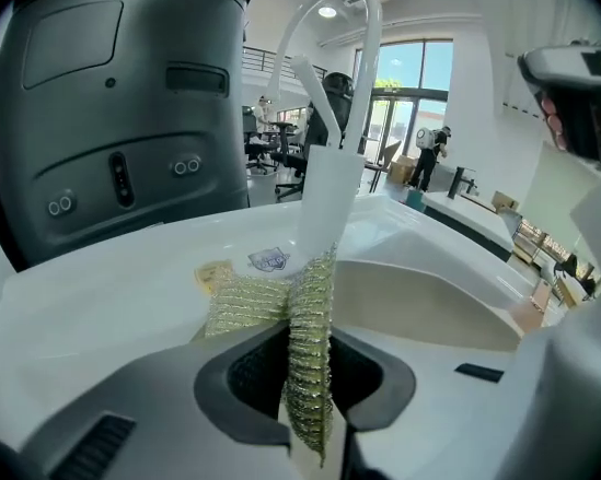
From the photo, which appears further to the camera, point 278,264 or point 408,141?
point 408,141

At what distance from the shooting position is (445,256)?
0.709 feet

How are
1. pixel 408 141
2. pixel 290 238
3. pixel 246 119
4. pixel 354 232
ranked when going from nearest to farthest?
pixel 290 238 → pixel 354 232 → pixel 246 119 → pixel 408 141

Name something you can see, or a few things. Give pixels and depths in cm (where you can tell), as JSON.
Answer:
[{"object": "dark grey bin", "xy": [123, 113]}, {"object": "faucet", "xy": [334, 124], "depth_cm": 14.1}, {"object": "scrubber", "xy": [308, 358]}]

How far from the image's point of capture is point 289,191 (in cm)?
151.2

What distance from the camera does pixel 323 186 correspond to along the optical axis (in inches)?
5.72

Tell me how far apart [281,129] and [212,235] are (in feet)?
4.354

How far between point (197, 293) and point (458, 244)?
377 mm

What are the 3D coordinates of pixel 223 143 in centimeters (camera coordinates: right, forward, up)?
(-15.9, 29.5, 19.9)

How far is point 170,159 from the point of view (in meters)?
0.223

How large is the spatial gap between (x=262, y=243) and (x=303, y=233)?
0.050m

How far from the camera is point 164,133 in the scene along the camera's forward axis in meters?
0.196

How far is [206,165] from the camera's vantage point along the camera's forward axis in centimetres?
28.2

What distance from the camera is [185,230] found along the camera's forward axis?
0.158 meters

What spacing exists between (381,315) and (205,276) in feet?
0.621

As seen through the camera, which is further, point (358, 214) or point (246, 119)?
point (246, 119)

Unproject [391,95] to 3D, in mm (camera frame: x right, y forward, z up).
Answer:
(2663, 3531, 4286)

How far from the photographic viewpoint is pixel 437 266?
215mm
